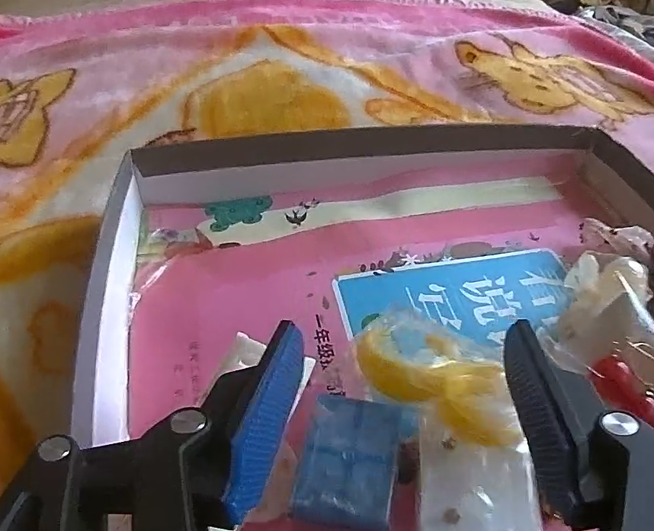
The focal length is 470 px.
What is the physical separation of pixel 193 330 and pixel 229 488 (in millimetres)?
129

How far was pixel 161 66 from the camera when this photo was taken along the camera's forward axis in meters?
0.382

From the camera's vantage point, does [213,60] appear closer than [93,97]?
No

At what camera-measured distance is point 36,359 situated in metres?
0.178

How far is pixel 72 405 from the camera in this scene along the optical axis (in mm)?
127

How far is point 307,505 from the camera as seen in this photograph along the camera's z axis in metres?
0.124

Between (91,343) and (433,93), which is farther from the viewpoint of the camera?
(433,93)

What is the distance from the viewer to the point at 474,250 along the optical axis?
233mm

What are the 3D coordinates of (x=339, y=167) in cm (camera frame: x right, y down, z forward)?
(0.7, -5.5, 26.0)

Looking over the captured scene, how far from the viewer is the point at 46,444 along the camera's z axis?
2.91 inches

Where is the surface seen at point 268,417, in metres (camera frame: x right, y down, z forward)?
(-0.013, 0.032, 0.094)

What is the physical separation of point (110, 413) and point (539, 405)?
13.9cm

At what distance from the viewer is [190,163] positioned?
241 millimetres

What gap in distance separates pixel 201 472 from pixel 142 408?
0.344 feet

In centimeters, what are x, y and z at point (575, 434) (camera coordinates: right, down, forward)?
(4.2, 3.1, 7.0)

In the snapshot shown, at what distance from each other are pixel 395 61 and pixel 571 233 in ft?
0.844

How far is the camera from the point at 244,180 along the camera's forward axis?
0.832 feet

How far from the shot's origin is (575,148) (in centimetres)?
28.1

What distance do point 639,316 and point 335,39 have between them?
402mm

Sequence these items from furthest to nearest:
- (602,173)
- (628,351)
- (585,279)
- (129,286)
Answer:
(602,173) > (129,286) > (585,279) > (628,351)

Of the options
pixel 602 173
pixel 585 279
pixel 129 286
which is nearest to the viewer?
pixel 585 279

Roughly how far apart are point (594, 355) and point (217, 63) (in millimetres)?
380

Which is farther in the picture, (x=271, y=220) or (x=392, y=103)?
(x=392, y=103)
